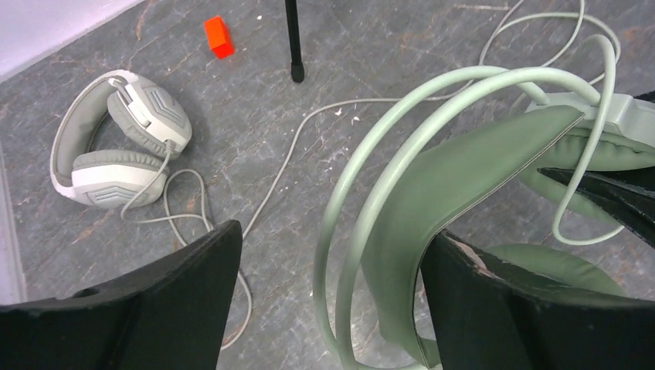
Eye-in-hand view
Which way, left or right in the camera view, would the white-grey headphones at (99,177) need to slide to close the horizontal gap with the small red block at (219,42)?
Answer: right
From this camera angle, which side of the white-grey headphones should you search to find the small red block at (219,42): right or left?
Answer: right
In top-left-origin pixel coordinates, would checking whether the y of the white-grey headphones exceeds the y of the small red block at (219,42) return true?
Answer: yes
